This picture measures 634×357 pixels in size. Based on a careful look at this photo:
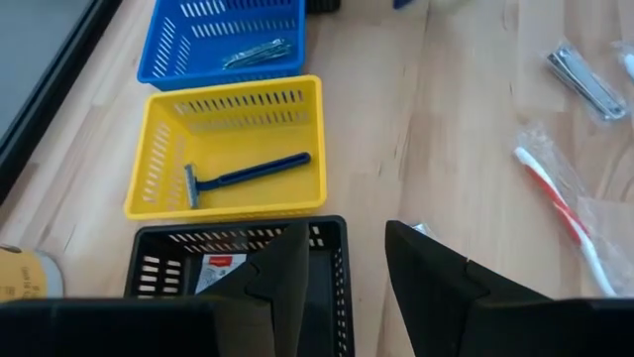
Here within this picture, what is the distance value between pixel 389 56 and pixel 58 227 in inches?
14.52

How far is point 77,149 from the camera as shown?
33.7 cm

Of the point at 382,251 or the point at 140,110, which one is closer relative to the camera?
the point at 382,251

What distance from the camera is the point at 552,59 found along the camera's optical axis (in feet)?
0.982

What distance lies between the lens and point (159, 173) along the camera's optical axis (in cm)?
27.2

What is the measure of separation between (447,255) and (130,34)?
458mm

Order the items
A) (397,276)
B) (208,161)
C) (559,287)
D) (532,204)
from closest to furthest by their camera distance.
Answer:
1. (397,276)
2. (559,287)
3. (532,204)
4. (208,161)

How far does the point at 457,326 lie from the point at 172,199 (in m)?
0.270

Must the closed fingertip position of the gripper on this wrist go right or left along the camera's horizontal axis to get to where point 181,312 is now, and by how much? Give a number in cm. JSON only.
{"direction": "left", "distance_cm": 2.5}

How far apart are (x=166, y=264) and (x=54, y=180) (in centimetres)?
17.8

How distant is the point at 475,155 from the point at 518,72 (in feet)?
0.334

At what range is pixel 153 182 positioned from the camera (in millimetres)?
263

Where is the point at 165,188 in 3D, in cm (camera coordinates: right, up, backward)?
(-13.3, -0.6, -27.6)

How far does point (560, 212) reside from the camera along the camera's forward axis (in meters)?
0.251

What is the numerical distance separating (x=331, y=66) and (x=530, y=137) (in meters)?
0.200

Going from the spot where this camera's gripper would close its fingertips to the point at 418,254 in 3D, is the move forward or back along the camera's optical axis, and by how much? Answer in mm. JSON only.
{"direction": "back", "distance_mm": 31}

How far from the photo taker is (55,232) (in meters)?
0.304

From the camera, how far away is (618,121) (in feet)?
0.916

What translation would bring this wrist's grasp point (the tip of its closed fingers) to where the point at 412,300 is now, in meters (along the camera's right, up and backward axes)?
(0.014, -0.012, 0.027)

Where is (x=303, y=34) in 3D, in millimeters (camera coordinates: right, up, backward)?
(-14, 132, -286)

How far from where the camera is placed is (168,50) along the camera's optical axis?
329mm

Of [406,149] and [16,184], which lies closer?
[406,149]

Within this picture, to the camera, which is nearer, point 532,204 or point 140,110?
point 532,204

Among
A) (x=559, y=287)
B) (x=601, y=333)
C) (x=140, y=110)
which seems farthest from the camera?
(x=140, y=110)

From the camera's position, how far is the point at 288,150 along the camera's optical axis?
0.994ft

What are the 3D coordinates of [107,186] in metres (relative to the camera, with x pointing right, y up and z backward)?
(-0.210, -0.005, -0.315)

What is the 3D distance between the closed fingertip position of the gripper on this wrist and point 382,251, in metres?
0.163
